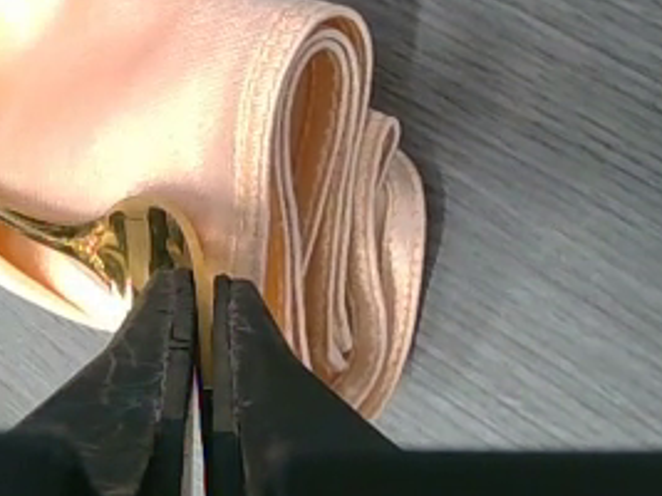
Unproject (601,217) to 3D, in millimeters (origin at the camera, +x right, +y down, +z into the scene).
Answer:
(44, -5, 166)

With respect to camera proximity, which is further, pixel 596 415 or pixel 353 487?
pixel 596 415

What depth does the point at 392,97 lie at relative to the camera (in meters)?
0.175

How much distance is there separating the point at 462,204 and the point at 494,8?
0.036 m

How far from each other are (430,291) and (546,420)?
32mm

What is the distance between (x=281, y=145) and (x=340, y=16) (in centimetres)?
2.3

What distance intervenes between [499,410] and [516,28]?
75 millimetres

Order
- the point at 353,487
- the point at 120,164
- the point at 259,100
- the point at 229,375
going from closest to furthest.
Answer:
the point at 353,487, the point at 229,375, the point at 259,100, the point at 120,164

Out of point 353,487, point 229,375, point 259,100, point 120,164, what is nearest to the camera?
point 353,487

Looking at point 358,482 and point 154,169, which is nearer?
point 358,482

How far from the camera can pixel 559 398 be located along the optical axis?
185mm

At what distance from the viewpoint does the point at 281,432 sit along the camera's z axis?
86 mm

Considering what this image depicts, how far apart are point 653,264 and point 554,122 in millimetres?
28

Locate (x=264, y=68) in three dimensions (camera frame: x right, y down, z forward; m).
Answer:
(-0.011, -0.029, 0.154)

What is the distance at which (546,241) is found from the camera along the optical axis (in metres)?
0.173

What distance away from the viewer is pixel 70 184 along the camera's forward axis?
18.7cm

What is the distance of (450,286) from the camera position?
186 millimetres

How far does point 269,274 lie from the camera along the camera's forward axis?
0.163m

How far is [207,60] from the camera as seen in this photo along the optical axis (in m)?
0.161

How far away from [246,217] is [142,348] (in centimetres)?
5.6

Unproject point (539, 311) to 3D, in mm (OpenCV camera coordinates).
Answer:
(37, 11, 179)

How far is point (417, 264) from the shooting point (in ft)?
0.594

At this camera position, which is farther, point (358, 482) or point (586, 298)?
point (586, 298)
